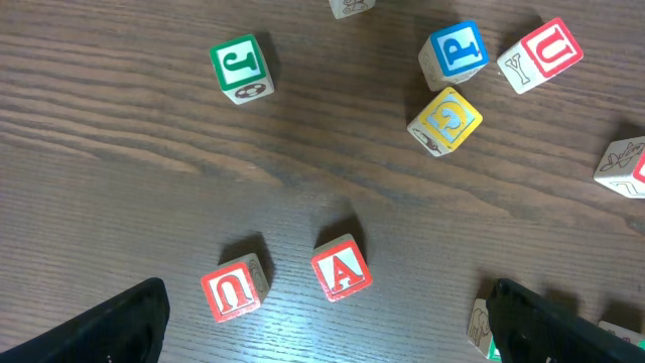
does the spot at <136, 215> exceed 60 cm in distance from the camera no
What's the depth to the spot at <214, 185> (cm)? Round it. around 23 cm
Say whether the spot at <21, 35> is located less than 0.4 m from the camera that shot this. yes
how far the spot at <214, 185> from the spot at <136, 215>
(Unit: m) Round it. around 0.06 m
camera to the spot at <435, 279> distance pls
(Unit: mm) around 227 mm
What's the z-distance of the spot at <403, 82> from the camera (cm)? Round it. around 23 cm
